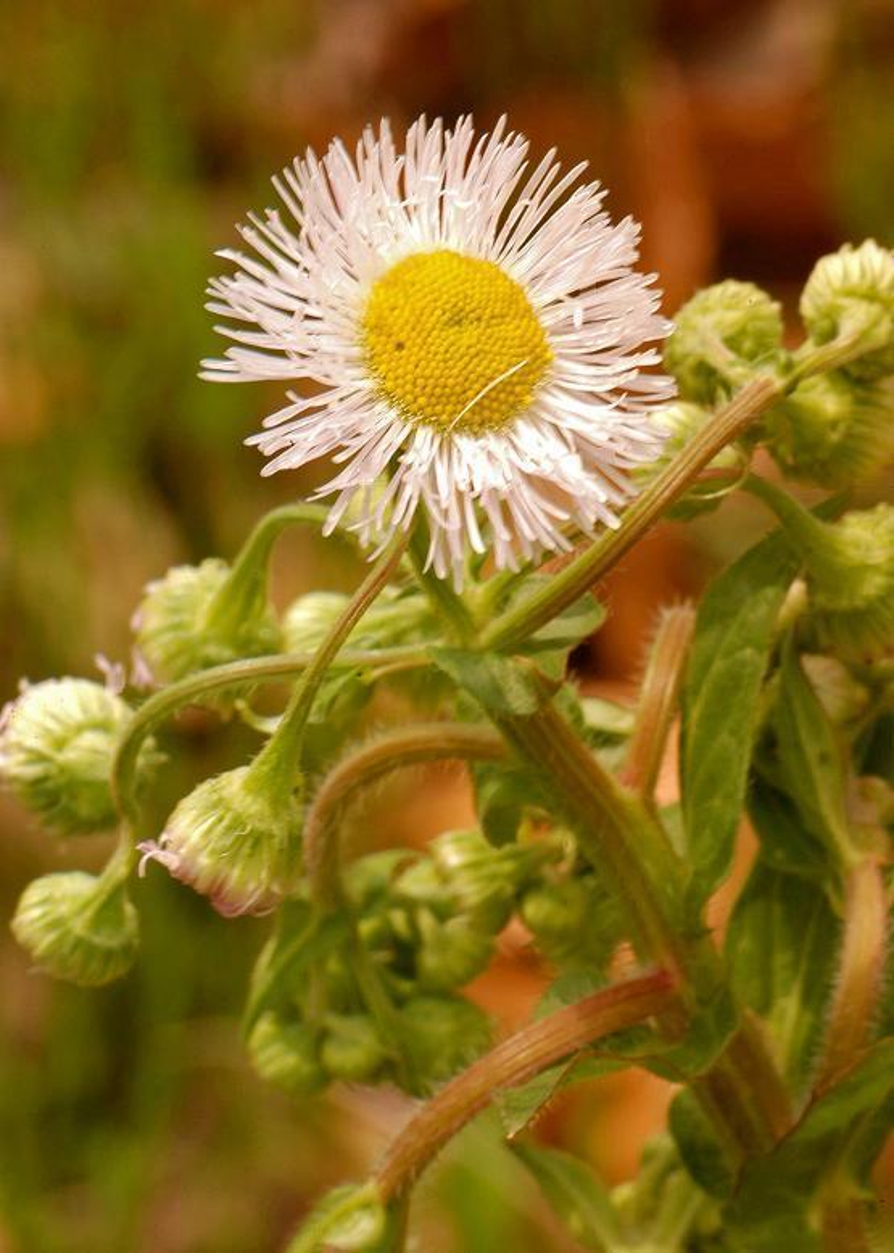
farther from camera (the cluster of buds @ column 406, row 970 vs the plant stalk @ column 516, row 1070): the cluster of buds
